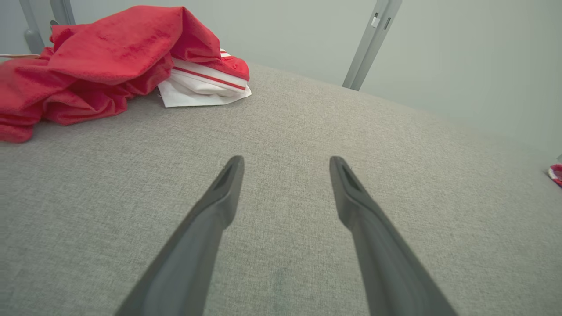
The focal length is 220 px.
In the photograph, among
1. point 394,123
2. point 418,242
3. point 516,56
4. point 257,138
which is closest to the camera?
point 418,242

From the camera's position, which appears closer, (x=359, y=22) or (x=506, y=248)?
(x=506, y=248)

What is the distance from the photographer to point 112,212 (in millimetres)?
151

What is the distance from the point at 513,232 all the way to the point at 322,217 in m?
0.223

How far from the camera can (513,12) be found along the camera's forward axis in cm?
52.7

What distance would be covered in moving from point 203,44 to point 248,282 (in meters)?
0.222

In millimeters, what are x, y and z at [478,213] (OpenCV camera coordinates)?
(220, 69, 229)

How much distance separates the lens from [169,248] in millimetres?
63

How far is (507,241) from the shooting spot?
21.0 centimetres

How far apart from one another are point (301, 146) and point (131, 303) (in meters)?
0.208

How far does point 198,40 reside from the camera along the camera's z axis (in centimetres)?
21.6

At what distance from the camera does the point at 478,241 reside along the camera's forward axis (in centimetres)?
20.3

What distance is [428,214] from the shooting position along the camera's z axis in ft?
0.699

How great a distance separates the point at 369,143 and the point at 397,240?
22.9 cm

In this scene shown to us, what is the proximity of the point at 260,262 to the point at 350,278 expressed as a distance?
0.068 m

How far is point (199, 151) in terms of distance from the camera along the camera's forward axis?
0.679ft

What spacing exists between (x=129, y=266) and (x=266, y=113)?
0.674ft

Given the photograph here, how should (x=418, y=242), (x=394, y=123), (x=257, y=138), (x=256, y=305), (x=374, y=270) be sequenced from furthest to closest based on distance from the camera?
(x=394, y=123), (x=257, y=138), (x=418, y=242), (x=256, y=305), (x=374, y=270)

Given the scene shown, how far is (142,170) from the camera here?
179 mm

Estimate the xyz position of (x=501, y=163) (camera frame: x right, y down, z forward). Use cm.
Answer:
(35.2, 2.0, 32.7)

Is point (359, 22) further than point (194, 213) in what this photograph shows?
Yes

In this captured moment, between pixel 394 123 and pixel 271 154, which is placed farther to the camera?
pixel 394 123

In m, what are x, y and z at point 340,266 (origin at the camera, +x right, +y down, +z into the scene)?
(0.045, 0.087, 0.161)
